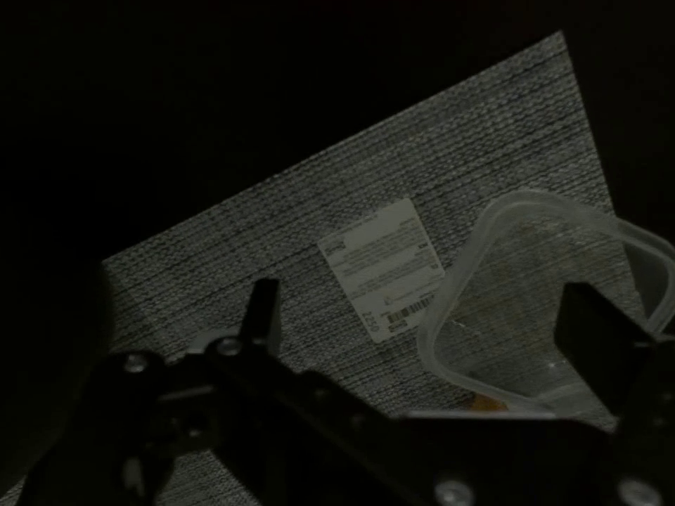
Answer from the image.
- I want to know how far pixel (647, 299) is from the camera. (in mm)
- The camera is 243 mm from pixel (647, 299).
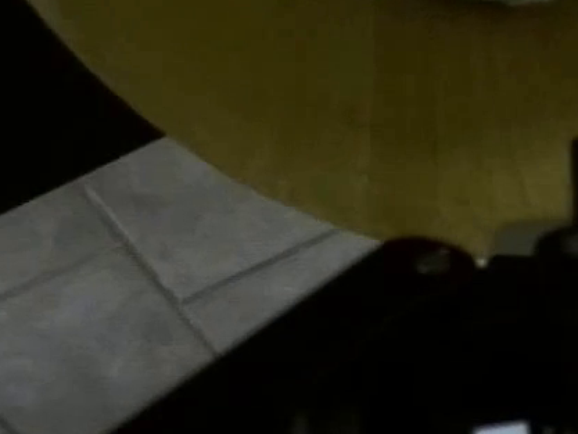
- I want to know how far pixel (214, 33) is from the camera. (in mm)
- The camera is 229 mm from pixel (214, 33).
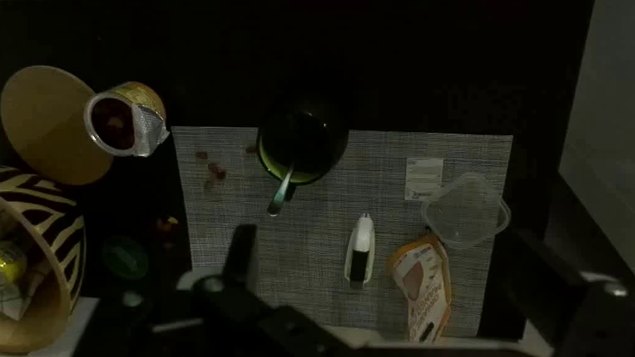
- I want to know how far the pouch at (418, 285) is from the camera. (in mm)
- The camera is 565 mm from the pouch at (418, 285).
